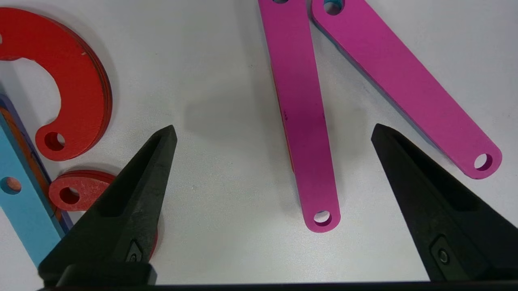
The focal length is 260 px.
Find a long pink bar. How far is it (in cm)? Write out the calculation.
Pixel: (357, 29)
Edge pixels: (391, 98), (423, 66)
Apparent span = sqrt((423 - 391)^2 + (98 - 66)^2) = 45 px
Real span ≈ 2.0 cm
Distance = focal length * real span / apparent span = 260 * 2.0 / 45 = 11.6 cm
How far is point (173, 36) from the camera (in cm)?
12.4
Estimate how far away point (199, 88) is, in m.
0.13
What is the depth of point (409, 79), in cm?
12.3
